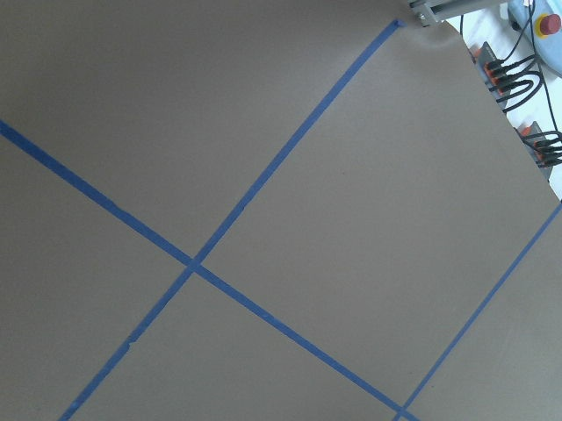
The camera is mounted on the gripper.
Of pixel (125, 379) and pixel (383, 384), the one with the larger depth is pixel (383, 384).
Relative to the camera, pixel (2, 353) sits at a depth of 0.38 meters.
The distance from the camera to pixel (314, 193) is 0.46 meters.
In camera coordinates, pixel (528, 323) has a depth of 0.66 meters.
